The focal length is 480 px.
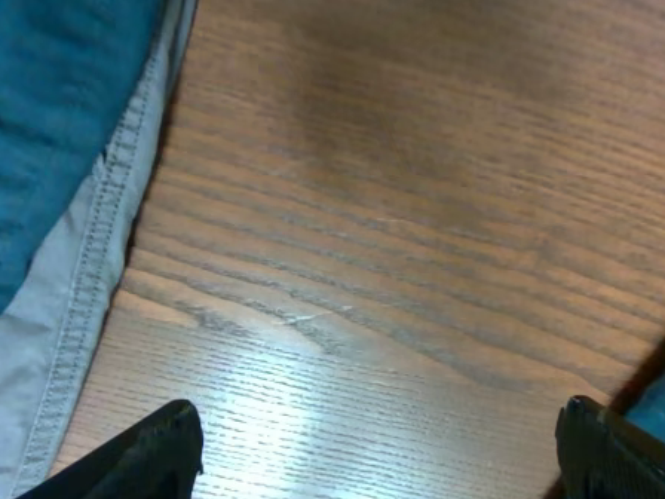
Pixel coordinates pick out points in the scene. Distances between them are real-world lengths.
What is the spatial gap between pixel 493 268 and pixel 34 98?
0.203 metres

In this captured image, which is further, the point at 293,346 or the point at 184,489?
the point at 293,346

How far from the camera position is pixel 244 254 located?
0.767 ft

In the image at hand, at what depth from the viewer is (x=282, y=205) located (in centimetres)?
23.1

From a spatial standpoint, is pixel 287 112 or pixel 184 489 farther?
pixel 287 112

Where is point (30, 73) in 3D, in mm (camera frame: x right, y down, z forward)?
(-108, -63, 184)

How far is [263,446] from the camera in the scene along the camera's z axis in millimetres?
242

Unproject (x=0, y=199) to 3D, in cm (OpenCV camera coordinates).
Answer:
(-12.8, -1.9, 19.9)

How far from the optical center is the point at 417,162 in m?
0.227

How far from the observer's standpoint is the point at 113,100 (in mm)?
199

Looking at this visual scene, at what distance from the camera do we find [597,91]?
221 mm

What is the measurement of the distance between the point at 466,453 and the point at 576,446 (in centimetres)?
17.1

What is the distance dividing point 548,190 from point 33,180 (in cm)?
22.3

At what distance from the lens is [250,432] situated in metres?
0.242

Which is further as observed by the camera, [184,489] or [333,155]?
[333,155]

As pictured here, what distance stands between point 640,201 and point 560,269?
0.052 meters

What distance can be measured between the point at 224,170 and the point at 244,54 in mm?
53

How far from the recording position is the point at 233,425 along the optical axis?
0.793 ft

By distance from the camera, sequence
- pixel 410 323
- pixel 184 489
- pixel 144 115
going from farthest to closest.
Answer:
pixel 410 323 → pixel 144 115 → pixel 184 489

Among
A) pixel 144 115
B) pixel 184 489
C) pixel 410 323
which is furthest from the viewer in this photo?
pixel 410 323

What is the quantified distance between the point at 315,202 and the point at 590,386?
0.167 metres

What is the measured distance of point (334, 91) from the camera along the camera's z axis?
22.6 cm

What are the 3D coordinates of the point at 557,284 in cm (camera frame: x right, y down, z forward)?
(11.2, 1.7, 23.0)
